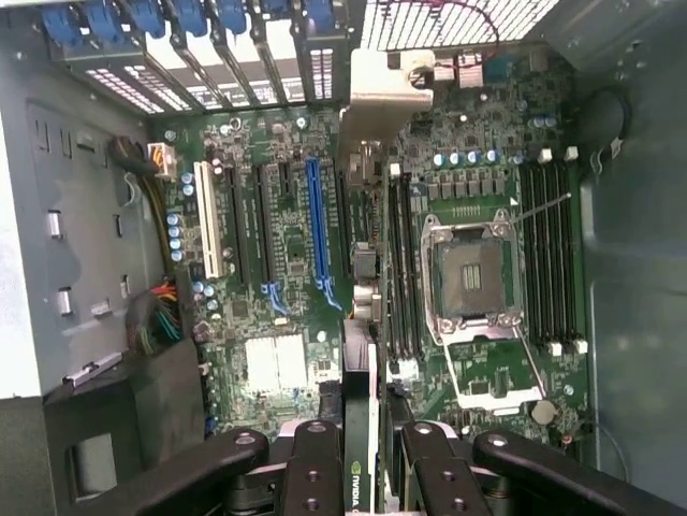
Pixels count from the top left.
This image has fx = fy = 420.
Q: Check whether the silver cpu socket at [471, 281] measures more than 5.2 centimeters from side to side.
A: yes
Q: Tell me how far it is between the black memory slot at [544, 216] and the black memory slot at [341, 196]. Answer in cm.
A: 16.0
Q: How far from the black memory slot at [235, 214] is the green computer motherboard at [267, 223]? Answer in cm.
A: 2.5
